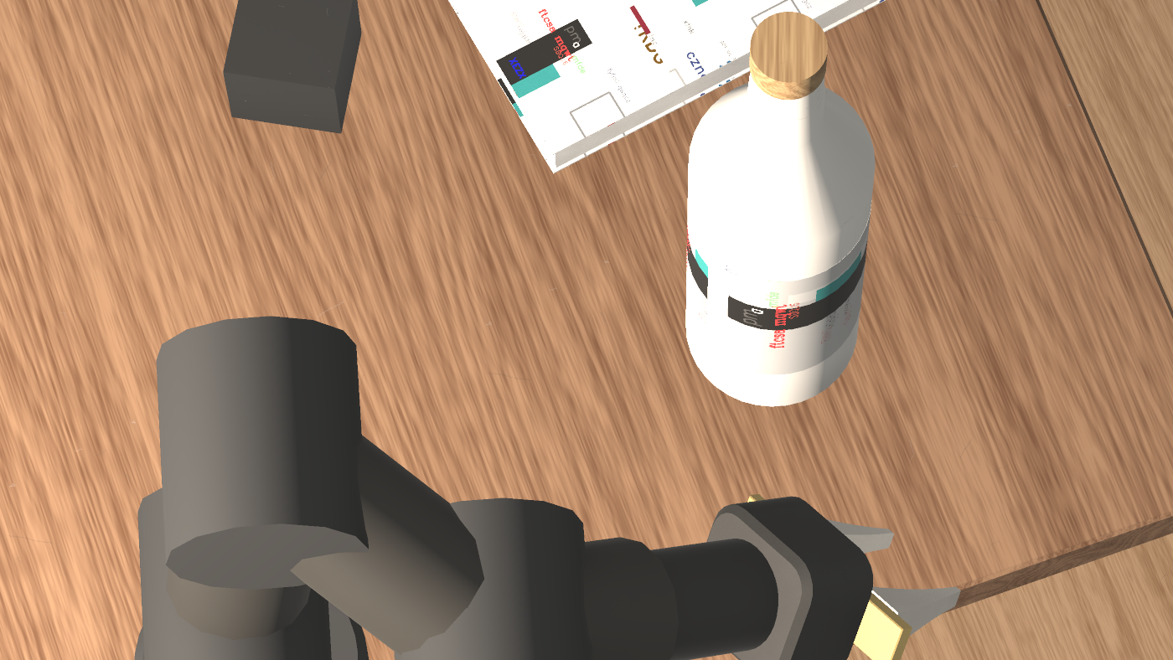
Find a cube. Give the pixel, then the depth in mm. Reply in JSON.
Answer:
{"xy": [292, 61], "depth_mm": 2234}

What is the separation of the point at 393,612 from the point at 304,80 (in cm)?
38.9

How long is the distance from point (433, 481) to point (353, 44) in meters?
0.204

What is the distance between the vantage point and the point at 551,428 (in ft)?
7.299

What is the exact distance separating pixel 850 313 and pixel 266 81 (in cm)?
28.1

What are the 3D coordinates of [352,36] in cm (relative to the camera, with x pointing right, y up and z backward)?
(-10.4, 13.1, -226.2)

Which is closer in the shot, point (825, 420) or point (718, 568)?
point (718, 568)

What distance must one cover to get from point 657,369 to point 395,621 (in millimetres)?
348

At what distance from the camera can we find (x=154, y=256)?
2256 millimetres

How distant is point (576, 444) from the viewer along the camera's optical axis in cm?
222.2

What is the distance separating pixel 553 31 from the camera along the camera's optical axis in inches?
89.31

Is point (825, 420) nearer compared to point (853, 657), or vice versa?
point (825, 420)

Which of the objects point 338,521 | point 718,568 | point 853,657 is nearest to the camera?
point 338,521

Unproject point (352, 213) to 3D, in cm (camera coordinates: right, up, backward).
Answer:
(-10.4, 5.2, -226.2)

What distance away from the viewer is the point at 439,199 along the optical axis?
89.14 inches

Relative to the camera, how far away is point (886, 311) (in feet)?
7.357

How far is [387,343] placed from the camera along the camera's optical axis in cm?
224.0

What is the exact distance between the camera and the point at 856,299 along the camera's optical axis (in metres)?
2.166
